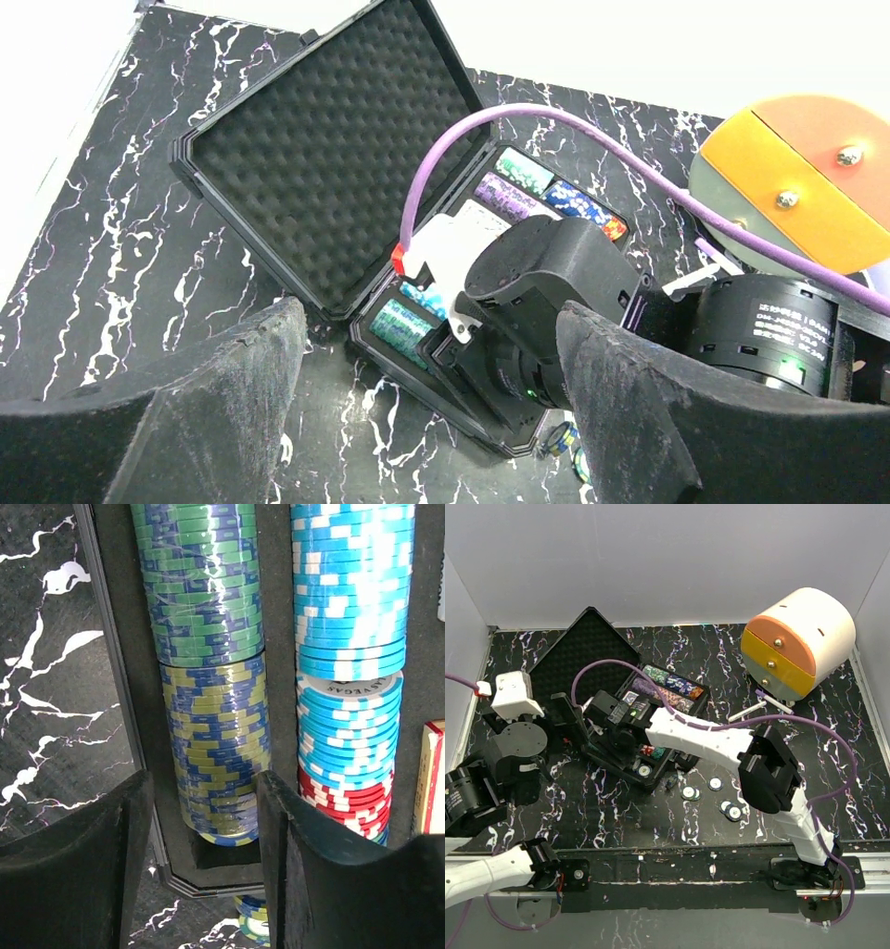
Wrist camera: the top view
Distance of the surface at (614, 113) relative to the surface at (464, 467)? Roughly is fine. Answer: ~59 centimetres.
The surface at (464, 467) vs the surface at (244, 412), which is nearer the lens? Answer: The surface at (244, 412).
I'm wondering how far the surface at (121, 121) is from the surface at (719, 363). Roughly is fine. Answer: ~64 centimetres.
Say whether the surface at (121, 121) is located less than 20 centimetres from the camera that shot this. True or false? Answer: False.
